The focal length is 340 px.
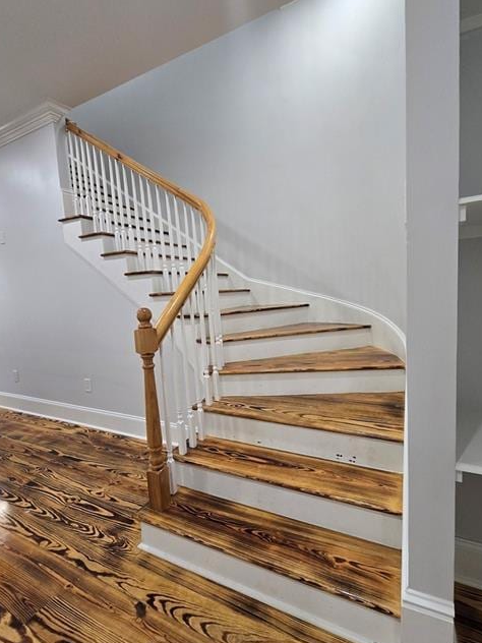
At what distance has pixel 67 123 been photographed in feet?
9.65

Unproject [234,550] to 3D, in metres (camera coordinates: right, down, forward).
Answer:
(-0.02, 0.90, 1.32)

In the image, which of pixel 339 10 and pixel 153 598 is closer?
pixel 153 598

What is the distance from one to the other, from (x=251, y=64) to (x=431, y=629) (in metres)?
3.79

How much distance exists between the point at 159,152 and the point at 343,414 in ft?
10.9

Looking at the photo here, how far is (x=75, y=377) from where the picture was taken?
310 centimetres

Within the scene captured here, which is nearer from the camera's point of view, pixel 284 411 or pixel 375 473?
pixel 375 473

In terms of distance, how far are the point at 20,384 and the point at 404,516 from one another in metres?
3.81

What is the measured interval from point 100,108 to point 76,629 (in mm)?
4741

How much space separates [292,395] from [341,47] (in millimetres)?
2611

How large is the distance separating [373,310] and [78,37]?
2627mm

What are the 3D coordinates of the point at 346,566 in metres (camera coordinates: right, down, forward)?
(0.38, 0.88, 1.20)

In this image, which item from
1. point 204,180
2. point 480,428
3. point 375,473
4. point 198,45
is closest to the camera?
point 480,428

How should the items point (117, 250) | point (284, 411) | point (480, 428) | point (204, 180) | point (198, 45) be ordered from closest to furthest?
point (480, 428)
point (284, 411)
point (198, 45)
point (117, 250)
point (204, 180)

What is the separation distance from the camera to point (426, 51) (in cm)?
81

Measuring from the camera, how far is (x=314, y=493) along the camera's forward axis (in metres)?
1.37

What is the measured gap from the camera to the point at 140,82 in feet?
12.1

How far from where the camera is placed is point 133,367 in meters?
2.69

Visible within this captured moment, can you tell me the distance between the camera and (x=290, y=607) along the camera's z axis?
4.00 feet

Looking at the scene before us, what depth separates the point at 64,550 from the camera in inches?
63.4

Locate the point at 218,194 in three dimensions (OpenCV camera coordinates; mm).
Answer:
(-213, -1224, 3310)

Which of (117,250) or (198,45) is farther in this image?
(117,250)

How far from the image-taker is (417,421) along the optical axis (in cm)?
91
